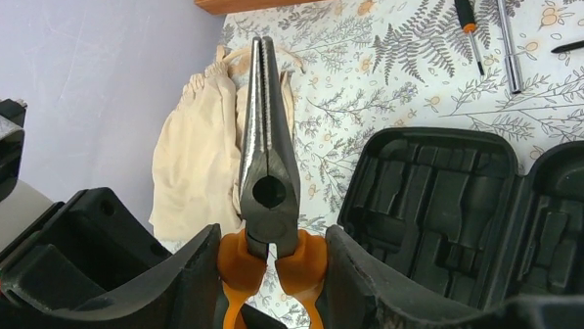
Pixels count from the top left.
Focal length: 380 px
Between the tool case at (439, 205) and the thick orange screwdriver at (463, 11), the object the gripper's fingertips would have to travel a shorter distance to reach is the tool case.
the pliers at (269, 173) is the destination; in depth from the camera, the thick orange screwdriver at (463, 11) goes closer
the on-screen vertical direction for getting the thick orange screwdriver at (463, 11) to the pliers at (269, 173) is down
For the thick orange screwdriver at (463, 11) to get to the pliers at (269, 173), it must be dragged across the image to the left.
